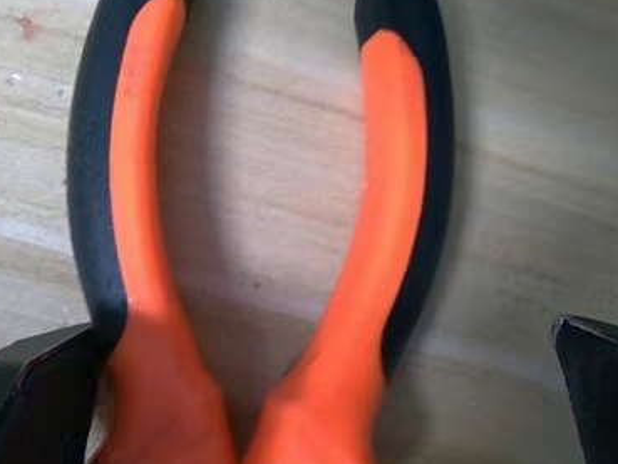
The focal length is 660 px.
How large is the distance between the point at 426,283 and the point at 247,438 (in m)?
0.039

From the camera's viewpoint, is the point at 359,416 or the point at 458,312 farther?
the point at 458,312

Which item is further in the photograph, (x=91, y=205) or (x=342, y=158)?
(x=342, y=158)

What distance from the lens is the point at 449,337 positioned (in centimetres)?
11.6

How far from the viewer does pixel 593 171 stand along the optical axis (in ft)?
0.419

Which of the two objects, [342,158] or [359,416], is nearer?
[359,416]

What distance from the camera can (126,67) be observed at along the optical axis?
0.098m

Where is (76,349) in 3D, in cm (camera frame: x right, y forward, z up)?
(-3.0, 8.2, -1.5)

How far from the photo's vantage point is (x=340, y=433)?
0.311 feet

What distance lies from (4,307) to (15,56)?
42 millimetres

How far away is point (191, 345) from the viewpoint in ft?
0.292

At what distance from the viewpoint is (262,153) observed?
0.115 m

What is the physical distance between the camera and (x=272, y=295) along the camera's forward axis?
0.365 ft

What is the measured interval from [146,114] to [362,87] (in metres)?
0.036

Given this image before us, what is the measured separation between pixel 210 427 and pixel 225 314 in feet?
0.084

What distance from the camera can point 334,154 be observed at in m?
0.118

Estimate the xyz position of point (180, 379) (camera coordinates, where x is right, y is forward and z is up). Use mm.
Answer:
(-17, 87, -20)

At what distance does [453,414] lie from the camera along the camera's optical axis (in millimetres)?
114

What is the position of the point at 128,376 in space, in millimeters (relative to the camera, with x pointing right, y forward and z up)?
(-24, 86, -19)
